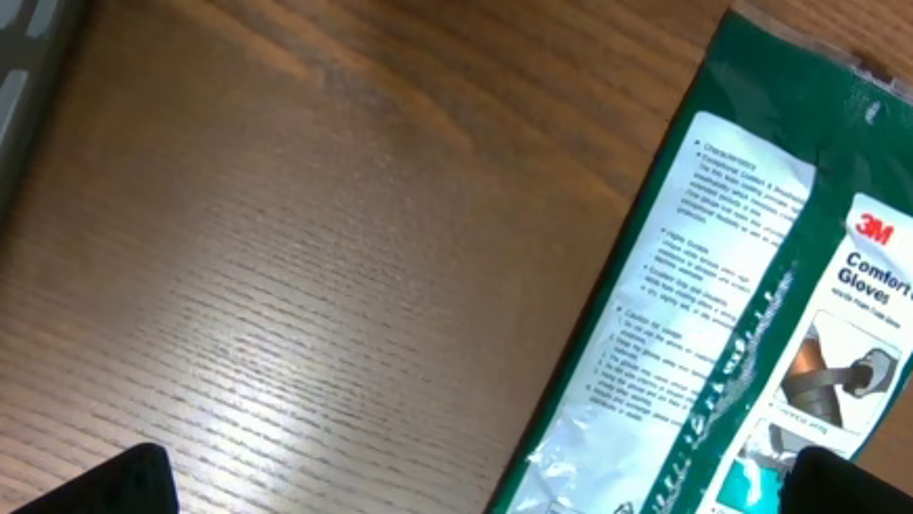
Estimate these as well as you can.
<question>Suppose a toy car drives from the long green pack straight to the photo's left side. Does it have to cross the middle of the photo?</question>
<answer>yes</answer>
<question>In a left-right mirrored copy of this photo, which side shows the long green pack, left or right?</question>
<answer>left</answer>
